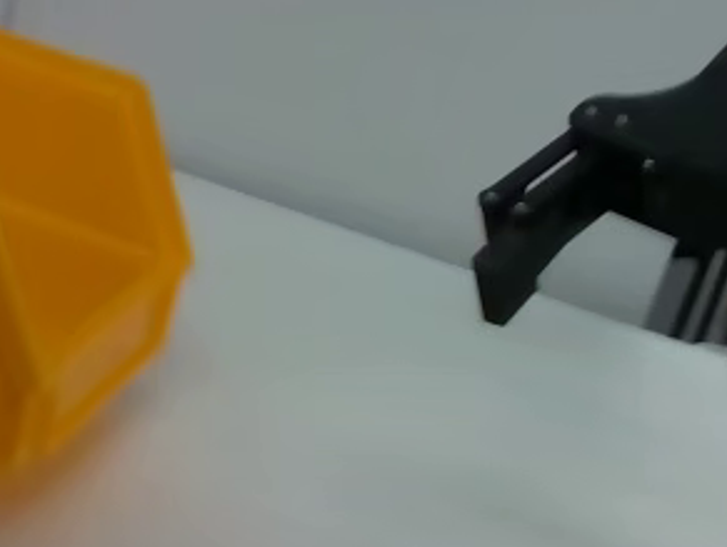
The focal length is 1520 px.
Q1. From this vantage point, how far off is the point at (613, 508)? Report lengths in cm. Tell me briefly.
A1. It's roughly 61.3 cm from the lens.

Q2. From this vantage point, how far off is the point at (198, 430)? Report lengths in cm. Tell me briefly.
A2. It's roughly 57.5 cm from the lens.

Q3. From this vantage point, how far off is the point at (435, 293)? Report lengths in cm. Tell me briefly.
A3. It's roughly 79.8 cm from the lens.

